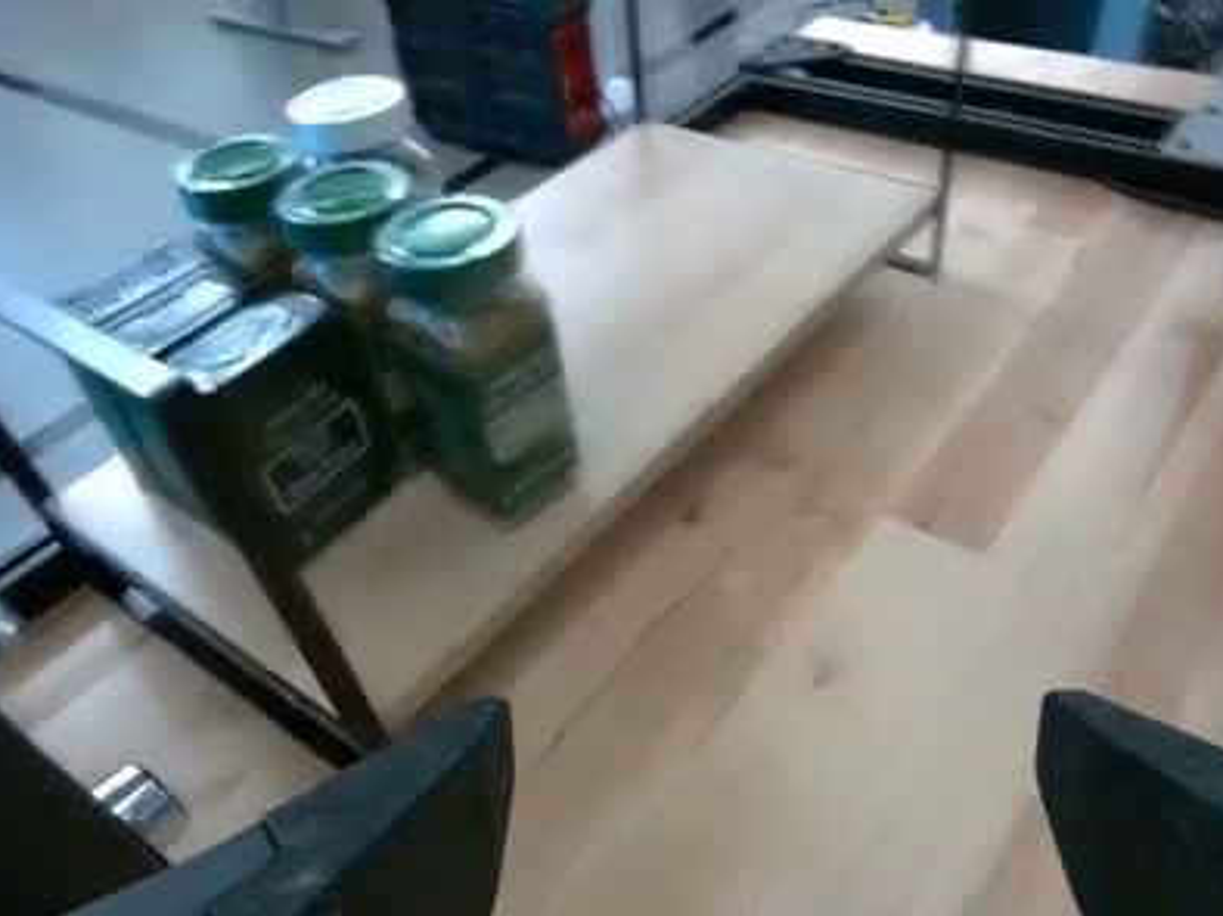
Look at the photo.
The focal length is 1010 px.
For my lab report, what is the width of the green-lidded jar near (473, 343)? Answer in centimetres. Format: JSON
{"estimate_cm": 5}
Please tell me the depth of the green-lidded jar near (473, 343) as seen from the camera. Answer in centimetres. Format: JSON
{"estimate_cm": 32}
Along the viewing direction, how far away is the green lid near (234, 175)? Answer in centimetres. Format: JSON
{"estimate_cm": 35}
From where this photo was taken, how far away is the white lid near (349, 113)? Answer in centimetres. Format: JSON
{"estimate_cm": 38}
For the log: distance between the green lid near (234, 175) and the green-lidded jar near (473, 343)? Answer in centimetres. Format: JSON
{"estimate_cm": 12}
